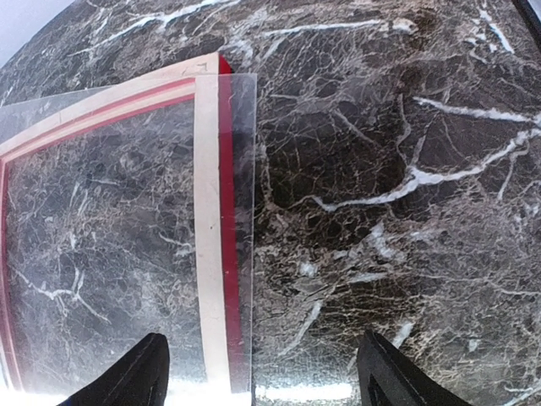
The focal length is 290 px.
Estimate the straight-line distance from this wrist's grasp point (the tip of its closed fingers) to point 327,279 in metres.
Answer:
0.069

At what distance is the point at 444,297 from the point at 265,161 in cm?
12.9

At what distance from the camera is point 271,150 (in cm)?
16.8

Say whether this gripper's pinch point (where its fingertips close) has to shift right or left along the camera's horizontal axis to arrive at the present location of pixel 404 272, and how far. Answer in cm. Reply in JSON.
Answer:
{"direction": "right", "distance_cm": 7.6}

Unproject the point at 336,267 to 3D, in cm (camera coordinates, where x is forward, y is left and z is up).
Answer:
(15.2, -4.0, -3.5)

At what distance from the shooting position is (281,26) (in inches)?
6.87

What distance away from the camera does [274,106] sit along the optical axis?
0.559 ft

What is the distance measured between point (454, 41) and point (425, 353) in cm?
19.3

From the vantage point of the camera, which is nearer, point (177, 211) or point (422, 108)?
point (422, 108)

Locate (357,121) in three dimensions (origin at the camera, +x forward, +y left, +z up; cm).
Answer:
(15.5, -5.4, 4.7)

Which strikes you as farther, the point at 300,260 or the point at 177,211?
the point at 177,211

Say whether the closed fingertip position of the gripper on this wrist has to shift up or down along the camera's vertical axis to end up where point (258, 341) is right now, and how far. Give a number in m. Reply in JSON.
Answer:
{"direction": "down", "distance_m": 0.030}

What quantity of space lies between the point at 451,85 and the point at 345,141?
7.8 cm

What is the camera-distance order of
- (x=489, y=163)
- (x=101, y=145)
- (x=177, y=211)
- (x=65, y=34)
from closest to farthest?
(x=489, y=163) → (x=177, y=211) → (x=101, y=145) → (x=65, y=34)

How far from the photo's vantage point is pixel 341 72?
0.160 metres

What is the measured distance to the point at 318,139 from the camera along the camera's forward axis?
0.161 metres

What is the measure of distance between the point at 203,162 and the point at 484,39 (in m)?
0.209

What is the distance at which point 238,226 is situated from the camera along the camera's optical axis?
0.170m

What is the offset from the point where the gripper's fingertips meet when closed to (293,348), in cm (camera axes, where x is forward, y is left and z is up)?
(6.0, -1.8, -3.2)

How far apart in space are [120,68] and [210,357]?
0.241 meters

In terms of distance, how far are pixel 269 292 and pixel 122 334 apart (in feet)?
0.414

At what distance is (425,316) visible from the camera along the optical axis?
134mm

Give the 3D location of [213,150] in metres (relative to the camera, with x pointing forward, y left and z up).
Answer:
(0.174, 0.030, 0.033)

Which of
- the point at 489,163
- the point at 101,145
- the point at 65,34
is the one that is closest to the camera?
the point at 489,163

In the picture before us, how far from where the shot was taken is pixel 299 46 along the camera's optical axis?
0.169m

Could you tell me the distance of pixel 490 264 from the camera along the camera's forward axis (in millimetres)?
125
